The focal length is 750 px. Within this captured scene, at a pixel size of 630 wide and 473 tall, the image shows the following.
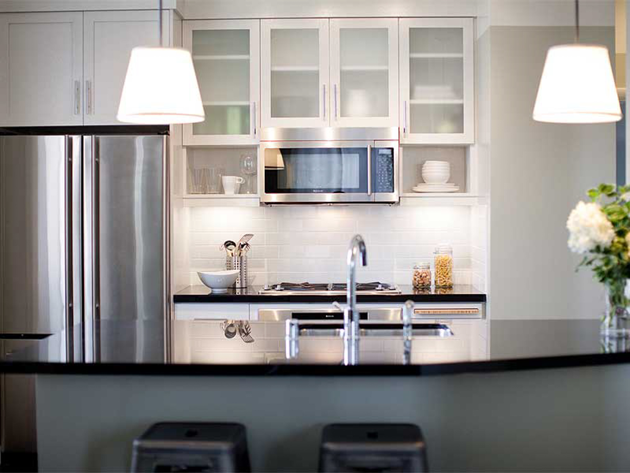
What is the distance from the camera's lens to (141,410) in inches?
98.3

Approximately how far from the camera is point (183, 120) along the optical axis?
2.66 m

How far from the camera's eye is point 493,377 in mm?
2518

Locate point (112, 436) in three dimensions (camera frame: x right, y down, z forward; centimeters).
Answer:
(-68, 67, 251)

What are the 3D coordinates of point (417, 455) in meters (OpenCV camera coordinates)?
(0.30, 0.63, 2.17)

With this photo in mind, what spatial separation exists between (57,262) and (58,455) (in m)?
1.93

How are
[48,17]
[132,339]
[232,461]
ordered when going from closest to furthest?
[232,461]
[132,339]
[48,17]

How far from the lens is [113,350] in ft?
8.26

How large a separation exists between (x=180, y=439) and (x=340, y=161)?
8.51 ft

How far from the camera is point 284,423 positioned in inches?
98.5

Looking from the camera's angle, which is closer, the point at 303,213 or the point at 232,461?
the point at 232,461

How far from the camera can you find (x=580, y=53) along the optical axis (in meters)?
2.51

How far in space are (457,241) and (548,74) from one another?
8.08 feet

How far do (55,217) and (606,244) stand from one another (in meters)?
2.98

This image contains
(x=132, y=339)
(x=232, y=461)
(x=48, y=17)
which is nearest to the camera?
(x=232, y=461)

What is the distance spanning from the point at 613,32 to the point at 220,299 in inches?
107

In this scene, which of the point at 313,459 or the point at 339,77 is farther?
the point at 339,77

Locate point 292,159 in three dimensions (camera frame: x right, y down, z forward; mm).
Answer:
(-136, -468, 4547)

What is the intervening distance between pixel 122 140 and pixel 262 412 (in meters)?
2.27

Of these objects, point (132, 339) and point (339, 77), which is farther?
point (339, 77)

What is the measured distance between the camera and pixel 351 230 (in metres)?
4.98

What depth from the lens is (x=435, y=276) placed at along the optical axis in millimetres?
4781

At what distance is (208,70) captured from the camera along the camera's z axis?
468 cm
